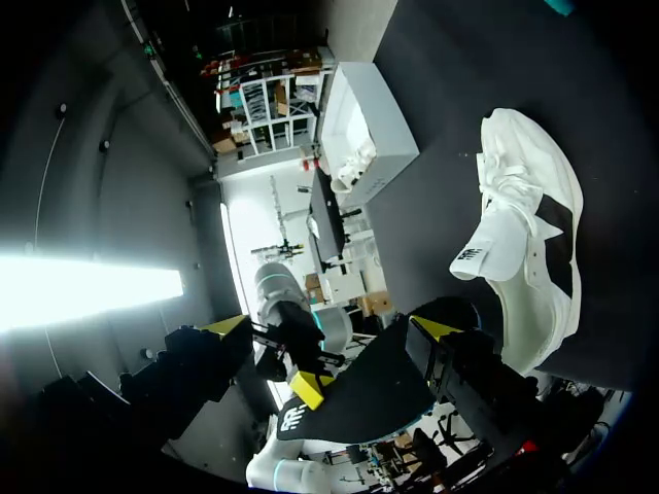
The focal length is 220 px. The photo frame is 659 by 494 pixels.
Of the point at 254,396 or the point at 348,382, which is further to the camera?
the point at 254,396

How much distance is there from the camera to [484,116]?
209mm

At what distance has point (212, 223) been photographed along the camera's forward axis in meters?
4.292

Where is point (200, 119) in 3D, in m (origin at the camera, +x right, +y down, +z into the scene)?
(-2.820, -2.649, 3.526)

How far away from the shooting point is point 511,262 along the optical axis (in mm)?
119

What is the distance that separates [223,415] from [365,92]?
4.531 meters

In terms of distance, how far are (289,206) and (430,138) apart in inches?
183.90

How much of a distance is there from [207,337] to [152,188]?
3.828m

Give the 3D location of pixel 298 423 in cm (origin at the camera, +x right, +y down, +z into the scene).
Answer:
(-3.4, 19.0, 16.8)

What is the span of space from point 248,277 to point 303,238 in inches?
59.09

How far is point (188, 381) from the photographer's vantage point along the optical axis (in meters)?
0.057

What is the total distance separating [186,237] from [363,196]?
4.167m

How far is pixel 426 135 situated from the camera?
35.0 centimetres

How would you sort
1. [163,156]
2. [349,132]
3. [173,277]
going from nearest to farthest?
[349,132] < [173,277] < [163,156]

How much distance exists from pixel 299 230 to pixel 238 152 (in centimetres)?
250.8

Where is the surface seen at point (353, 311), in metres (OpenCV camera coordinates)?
(0.474, 1.440, 4.400)

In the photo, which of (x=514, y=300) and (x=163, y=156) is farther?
(x=163, y=156)

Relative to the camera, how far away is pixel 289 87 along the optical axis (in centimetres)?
315.7

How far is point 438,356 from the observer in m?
0.070

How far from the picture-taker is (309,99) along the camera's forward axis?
3340mm

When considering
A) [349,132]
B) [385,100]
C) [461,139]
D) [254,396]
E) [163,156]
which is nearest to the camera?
[461,139]

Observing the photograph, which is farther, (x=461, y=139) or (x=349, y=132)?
(x=349, y=132)

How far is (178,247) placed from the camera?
3.251 metres
